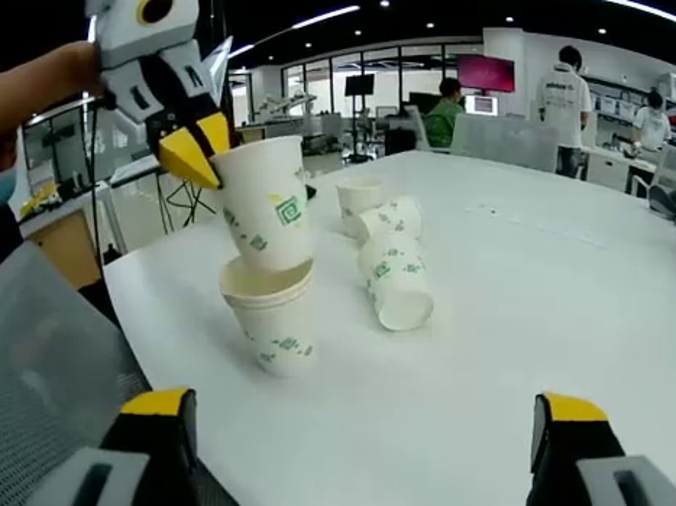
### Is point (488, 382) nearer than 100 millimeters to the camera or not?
nope

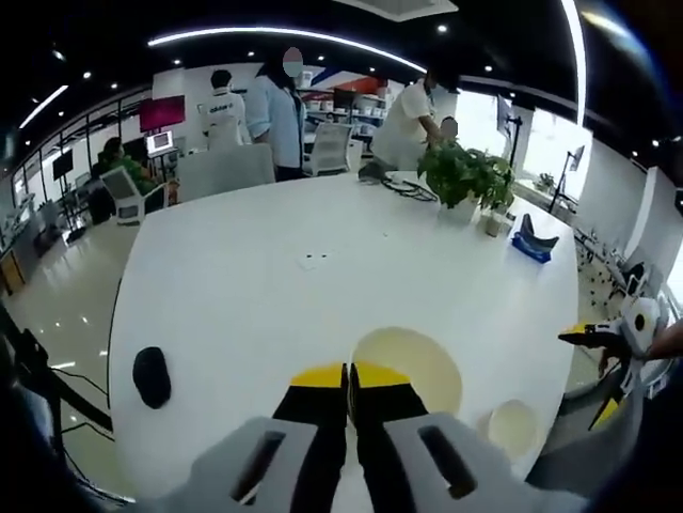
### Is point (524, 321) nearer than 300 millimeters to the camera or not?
nope

